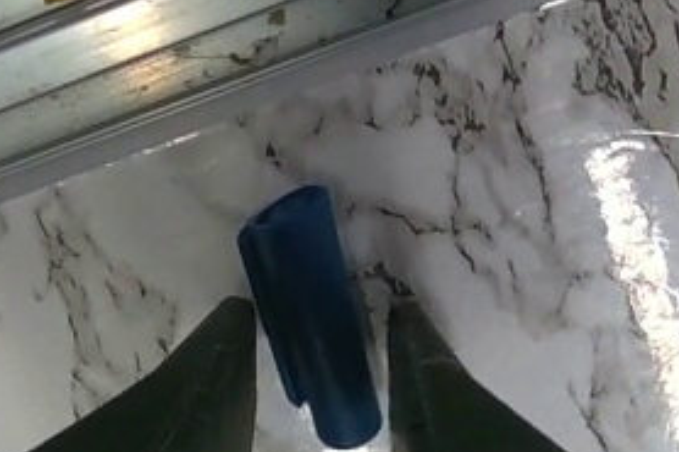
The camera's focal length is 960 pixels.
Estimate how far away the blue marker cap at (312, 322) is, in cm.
14.1
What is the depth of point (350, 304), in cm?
14.2
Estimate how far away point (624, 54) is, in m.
0.140
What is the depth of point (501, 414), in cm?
9.3
